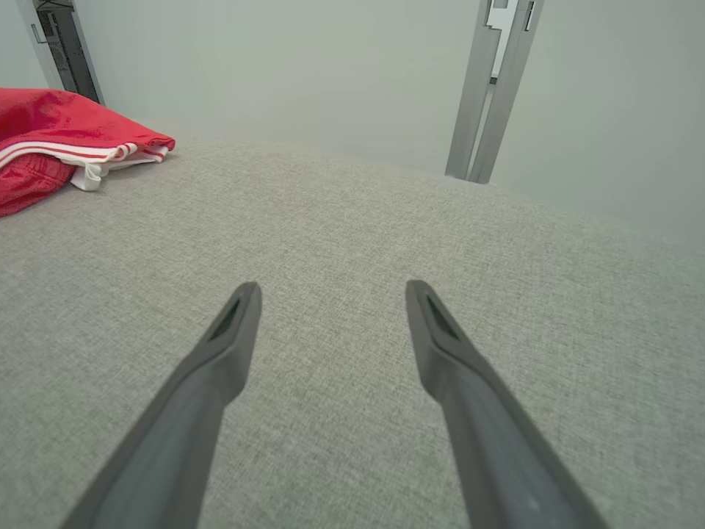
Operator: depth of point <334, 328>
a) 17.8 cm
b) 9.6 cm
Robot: a) 17.8 cm
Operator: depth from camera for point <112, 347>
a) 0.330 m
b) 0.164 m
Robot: b) 0.164 m
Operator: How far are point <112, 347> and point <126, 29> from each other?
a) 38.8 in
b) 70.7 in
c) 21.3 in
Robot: a) 38.8 in
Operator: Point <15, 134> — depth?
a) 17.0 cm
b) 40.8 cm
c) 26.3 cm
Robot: c) 26.3 cm
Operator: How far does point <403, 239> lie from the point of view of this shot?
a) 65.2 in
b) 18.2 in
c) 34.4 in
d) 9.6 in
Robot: d) 9.6 in
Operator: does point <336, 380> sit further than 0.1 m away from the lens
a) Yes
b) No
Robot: a) Yes
